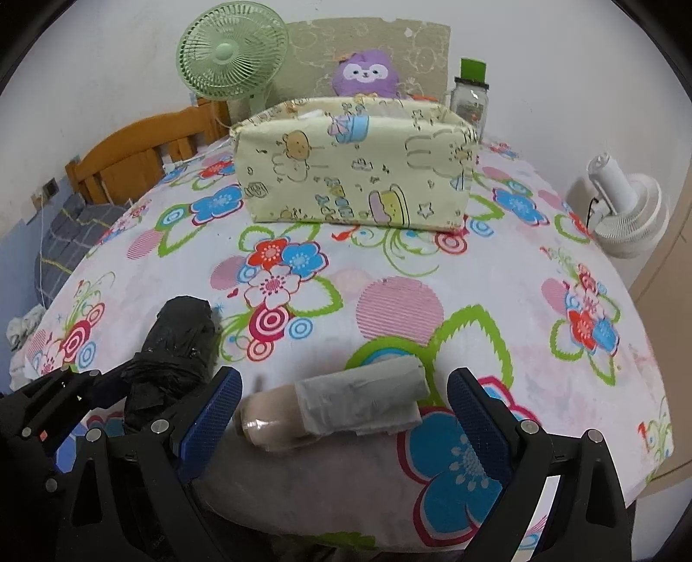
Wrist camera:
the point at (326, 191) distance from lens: 205mm
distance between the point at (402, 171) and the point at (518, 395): 174mm
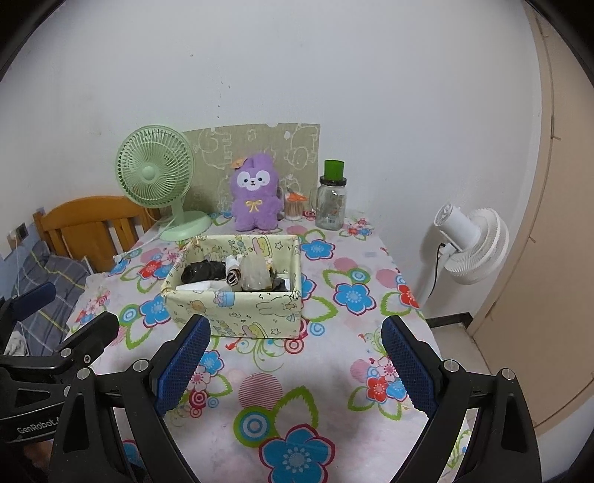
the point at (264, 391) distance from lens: 261mm
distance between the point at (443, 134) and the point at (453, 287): 774mm
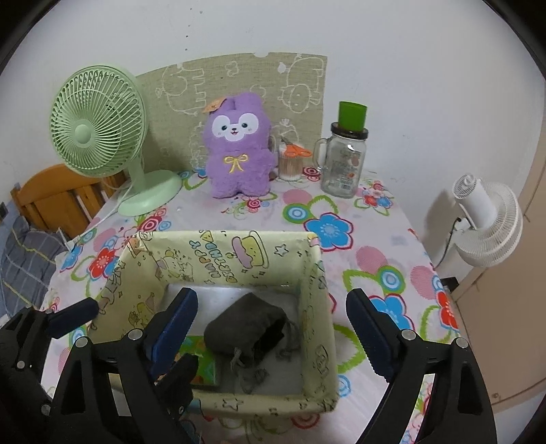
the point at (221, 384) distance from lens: 167mm
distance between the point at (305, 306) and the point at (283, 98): 421mm
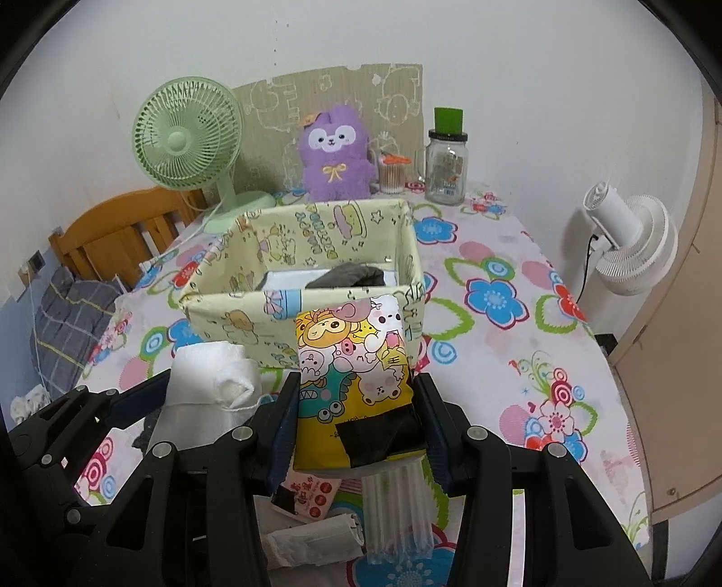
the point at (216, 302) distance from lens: 188mm
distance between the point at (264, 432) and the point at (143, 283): 501mm
